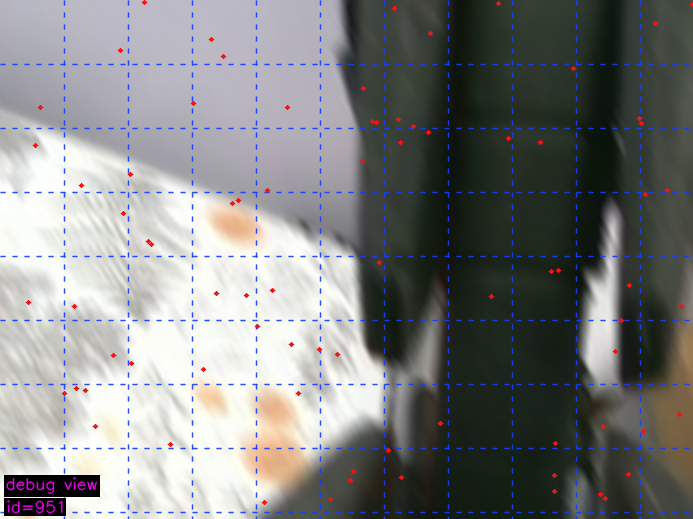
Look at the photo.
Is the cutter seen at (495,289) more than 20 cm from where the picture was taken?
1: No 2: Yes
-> 1
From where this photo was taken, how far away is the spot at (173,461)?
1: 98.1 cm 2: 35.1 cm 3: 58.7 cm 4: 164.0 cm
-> 3
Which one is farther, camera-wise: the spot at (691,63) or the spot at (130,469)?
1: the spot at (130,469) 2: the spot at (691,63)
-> 1
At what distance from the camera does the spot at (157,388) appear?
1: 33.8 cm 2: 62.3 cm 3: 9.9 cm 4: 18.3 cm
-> 2
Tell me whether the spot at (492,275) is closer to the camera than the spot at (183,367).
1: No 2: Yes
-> 2
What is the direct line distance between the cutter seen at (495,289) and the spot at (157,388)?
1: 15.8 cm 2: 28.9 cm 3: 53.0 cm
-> 3
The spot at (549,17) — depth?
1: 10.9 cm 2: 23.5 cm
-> 1
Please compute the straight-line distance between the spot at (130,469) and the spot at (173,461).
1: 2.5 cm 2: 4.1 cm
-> 1
